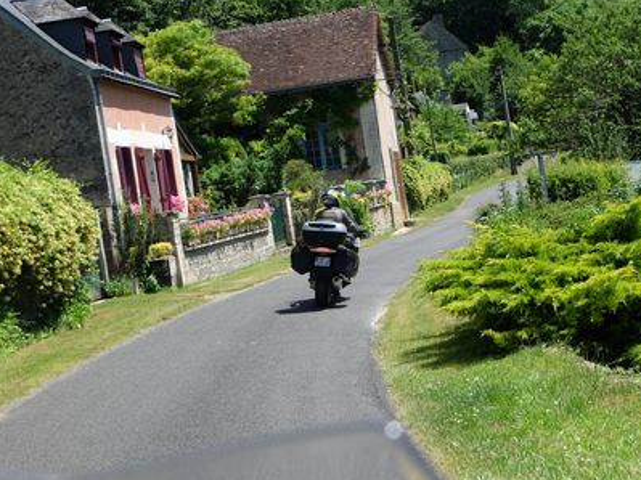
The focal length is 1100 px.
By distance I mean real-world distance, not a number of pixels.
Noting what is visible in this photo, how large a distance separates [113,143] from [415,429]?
733 inches

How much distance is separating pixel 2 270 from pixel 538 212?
27.4ft

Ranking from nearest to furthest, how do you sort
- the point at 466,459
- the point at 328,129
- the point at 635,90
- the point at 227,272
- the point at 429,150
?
1. the point at 466,459
2. the point at 227,272
3. the point at 635,90
4. the point at 328,129
5. the point at 429,150

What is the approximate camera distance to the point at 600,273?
10167 mm

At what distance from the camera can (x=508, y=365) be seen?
979 centimetres

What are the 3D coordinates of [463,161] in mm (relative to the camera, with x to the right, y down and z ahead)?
(8537, -4703, 65486)

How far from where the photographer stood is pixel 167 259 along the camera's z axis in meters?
23.7

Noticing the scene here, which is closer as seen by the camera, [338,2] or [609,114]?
[609,114]

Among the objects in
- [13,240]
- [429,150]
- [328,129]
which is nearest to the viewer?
[13,240]

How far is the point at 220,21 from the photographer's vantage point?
53133mm

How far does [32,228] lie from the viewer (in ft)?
56.8

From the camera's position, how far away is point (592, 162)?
2358cm

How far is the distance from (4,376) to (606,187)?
12955 millimetres

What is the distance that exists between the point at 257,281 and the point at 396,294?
20.9ft

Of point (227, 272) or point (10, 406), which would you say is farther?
point (227, 272)

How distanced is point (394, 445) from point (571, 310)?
357 inches

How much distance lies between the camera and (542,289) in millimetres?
10616

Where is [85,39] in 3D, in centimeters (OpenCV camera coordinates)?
(-536, -460, 2559)

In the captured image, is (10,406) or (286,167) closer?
(10,406)

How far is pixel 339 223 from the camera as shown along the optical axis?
16.8 m

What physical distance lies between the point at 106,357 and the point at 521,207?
8687mm

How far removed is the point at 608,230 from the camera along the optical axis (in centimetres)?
1133

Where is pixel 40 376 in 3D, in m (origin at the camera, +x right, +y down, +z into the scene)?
(-3.29, 1.61, 13.19)
